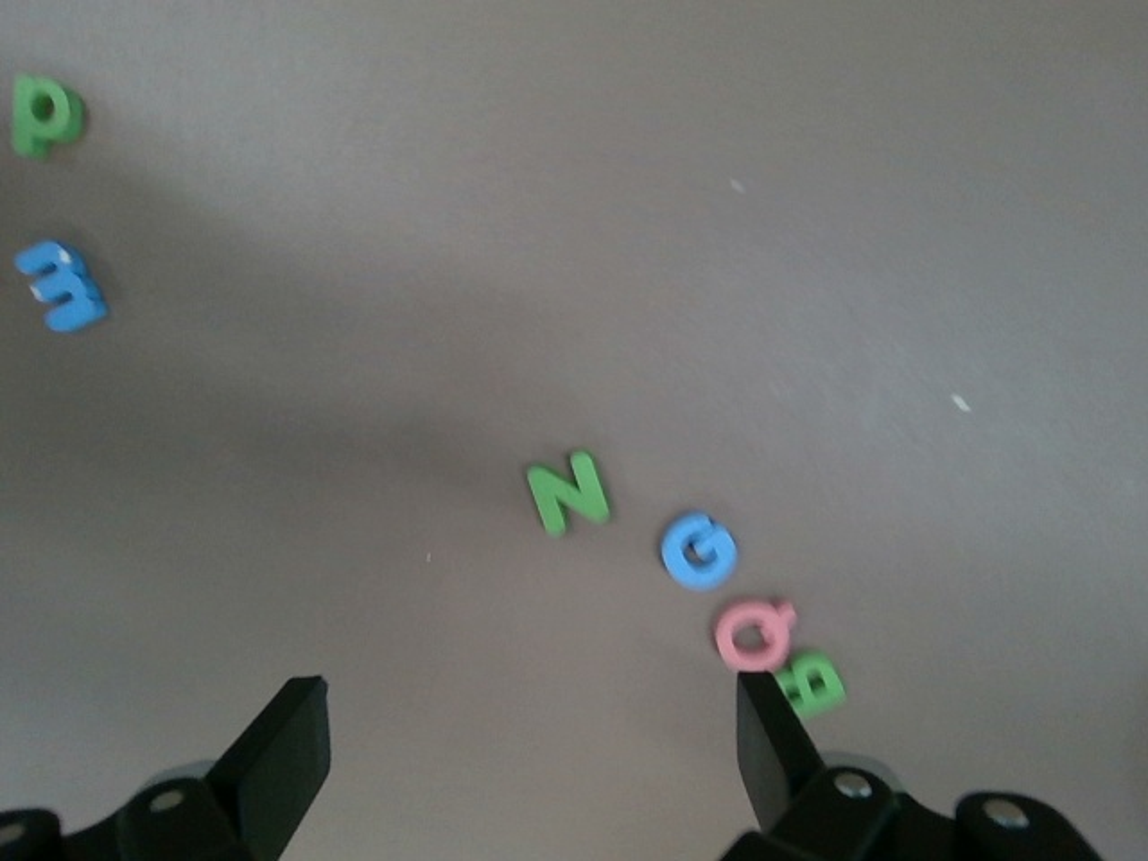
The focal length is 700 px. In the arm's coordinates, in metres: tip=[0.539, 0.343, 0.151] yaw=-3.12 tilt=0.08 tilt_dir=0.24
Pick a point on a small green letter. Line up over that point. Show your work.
Small green letter: pixel (45, 108)
Where the gripper would land: (577, 519)
Offset right in the picture ≈ -0.229 m
Offset up in the picture ≈ 0.184 m
Picture right, in the arm's axes = (cos(yaw), sin(yaw)) = (cos(-3.12), sin(-3.12)) = (-1.000, -0.022)
Picture up, in the arm's axes = (-sin(yaw), cos(yaw)) = (0.022, -1.000)
Move = offset right × picture right + offset up × picture up = -0.229 × (-1.000, -0.022) + 0.184 × (0.022, -1.000) = (0.233, -0.179) m
New position = tip + move = (0.539, 0.343) + (0.233, -0.179) = (0.772, 0.164) m
Length of the move = √(0.233² + (-0.179)²) = 0.294 m
Lined up before the move (within 0.02 m)? 0.294 ≥ 0.02, so no
